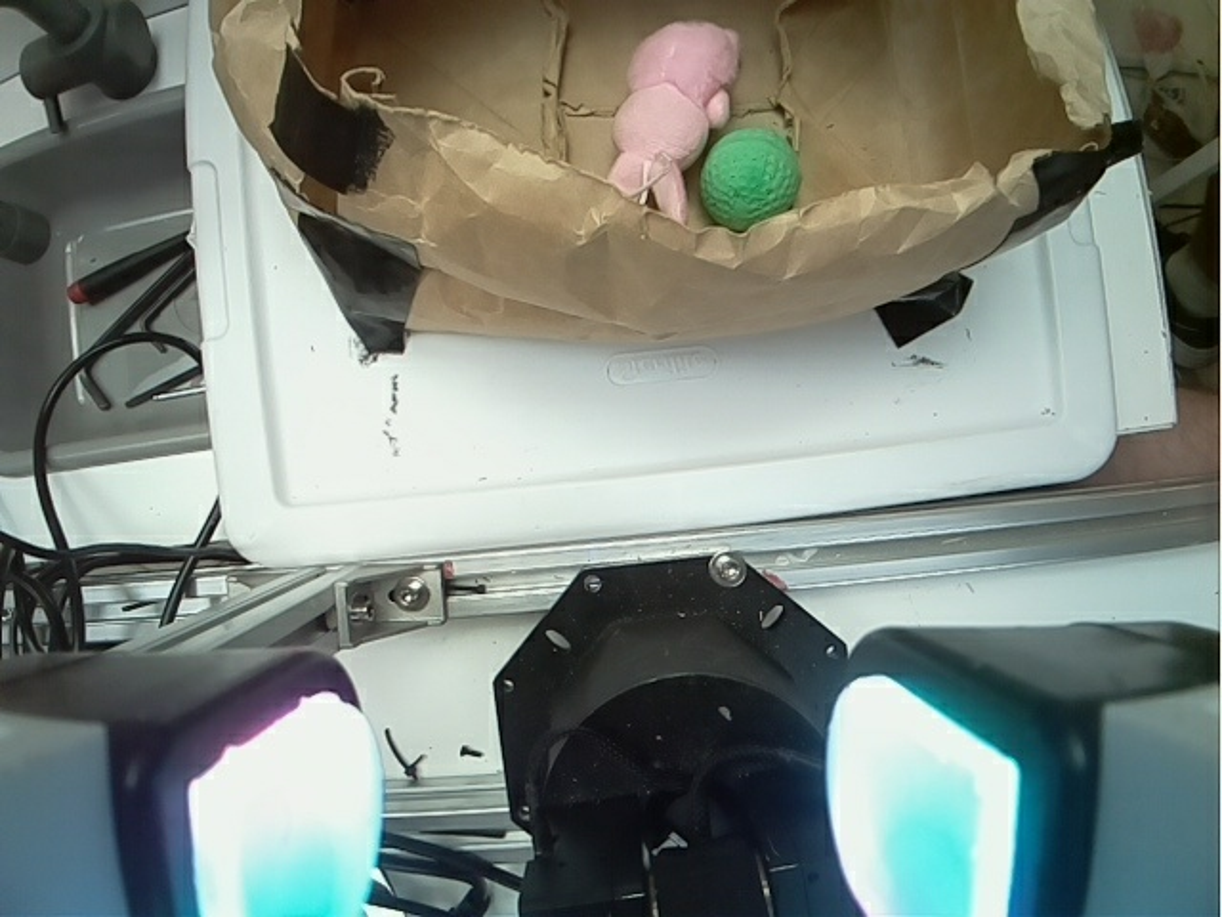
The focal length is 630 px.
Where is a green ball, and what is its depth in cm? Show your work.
Pixel: (749, 180)
Opposite edges: (701, 180), (799, 180)
Size in pixels = 799 - 701 = 98 px
Physical size ≈ 3.9 cm
Depth = focal length · physical size / size in pixels = 630 · 3.9 / 98 = 25.1 cm
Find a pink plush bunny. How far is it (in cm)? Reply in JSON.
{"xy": [674, 102], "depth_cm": 24.1}
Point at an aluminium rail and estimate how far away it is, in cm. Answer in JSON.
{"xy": [766, 564], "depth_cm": 28.7}
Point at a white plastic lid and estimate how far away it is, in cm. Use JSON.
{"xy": [671, 440], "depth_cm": 28.5}
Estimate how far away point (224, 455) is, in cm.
29.8
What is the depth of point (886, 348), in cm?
27.7
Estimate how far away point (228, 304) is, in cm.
29.3
